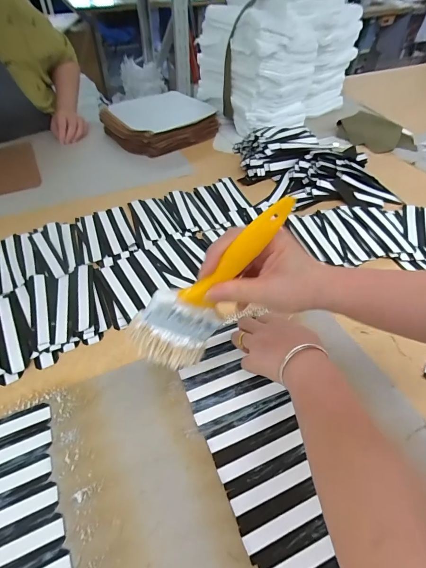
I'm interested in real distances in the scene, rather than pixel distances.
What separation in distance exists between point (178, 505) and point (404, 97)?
1.519m

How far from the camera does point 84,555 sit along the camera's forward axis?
12.23 inches

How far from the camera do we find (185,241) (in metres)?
0.610

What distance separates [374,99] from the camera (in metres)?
1.234

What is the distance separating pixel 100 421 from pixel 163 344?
0.163 metres

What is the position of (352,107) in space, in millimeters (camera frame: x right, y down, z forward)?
(451, -570, 1053)

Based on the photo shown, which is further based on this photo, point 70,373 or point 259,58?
point 259,58

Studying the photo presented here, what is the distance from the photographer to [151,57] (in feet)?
7.080

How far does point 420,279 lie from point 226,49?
73.4 cm

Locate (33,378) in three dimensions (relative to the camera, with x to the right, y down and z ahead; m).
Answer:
(-0.235, 0.124, 0.428)

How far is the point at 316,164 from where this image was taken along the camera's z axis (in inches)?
28.02

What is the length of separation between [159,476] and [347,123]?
0.940m

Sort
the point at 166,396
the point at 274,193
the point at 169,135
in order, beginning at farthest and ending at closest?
1. the point at 169,135
2. the point at 274,193
3. the point at 166,396

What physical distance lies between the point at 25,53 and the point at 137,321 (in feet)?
2.746

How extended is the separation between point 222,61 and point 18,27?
1.530 feet

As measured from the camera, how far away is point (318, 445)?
25.8cm

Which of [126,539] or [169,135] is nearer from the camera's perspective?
[126,539]

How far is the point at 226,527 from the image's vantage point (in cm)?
32.6

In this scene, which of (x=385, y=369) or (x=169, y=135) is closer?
(x=385, y=369)

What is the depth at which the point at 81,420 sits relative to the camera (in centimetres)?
39.0

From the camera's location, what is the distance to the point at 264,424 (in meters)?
0.392

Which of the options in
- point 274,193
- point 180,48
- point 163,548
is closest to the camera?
point 163,548

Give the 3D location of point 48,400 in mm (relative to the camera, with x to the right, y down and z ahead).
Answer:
(-206, 146, 409)
